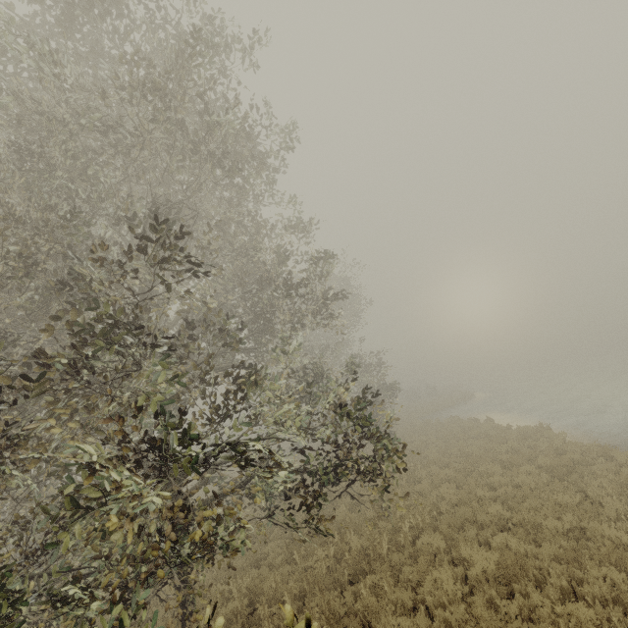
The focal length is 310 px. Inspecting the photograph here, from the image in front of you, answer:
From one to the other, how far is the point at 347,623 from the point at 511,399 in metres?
30.9

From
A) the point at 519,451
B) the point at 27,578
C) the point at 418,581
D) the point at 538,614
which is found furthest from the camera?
the point at 519,451

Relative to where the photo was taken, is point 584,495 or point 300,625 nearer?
point 300,625

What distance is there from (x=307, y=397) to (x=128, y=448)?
364 inches

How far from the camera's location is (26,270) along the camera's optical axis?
5.41 meters

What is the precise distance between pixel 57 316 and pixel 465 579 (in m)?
10.1

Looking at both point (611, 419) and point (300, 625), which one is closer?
point (300, 625)

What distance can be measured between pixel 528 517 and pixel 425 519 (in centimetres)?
275

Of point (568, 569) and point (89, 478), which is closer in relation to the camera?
point (89, 478)

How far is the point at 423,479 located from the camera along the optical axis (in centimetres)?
1403

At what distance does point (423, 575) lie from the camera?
7.41m

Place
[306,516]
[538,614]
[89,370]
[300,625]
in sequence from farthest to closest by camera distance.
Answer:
[306,516] > [538,614] > [89,370] > [300,625]

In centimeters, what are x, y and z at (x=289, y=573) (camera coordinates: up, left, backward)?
(-768, 71, -929)

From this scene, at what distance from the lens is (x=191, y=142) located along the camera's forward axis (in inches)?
279

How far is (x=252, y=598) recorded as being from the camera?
27.2ft

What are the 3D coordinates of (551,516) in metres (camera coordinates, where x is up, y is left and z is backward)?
(-5.55, -6.51, -8.59)

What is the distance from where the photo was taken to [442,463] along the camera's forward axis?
15508 mm

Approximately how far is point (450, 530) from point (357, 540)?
2.79 metres

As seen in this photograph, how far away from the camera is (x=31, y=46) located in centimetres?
539

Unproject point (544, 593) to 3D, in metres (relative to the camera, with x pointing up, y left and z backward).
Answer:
(-5.47, -4.51, -6.15)

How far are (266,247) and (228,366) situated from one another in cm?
441

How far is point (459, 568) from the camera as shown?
24.4ft
